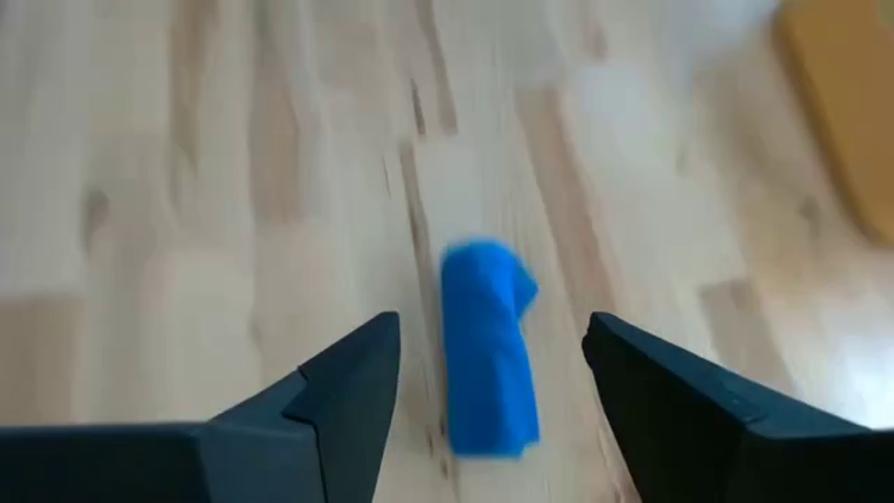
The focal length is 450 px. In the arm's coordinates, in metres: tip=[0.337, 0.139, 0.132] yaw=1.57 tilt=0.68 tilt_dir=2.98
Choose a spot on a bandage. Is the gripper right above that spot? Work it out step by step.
Bandage: at (489, 351)
Where the gripper would land: (439, 368)
Offset right in the image ≈ 0.021 m
Offset up in the image ≈ 0.006 m
Image right, in the arm's axes = (cos(yaw), sin(yaw)) = (cos(1.57), sin(1.57)) = (0.001, 1.000)
Image up, in the arm's axes = (-sin(yaw), cos(yaw)) = (-1.000, 0.001)
Move = offset right × image right + offset up × image up = 0.021 × (0.001, 1.000) + 0.006 × (-1.000, 0.001) = (-0.006, 0.021) m
New position = tip + move = (0.337, 0.139) + (-0.006, 0.021) = (0.331, 0.160) m
Distance to move = √((-0.006)² + 0.021²) = 0.022 m
Lined up (within 0.02 m)? 0.022 ≥ 0.02, so no
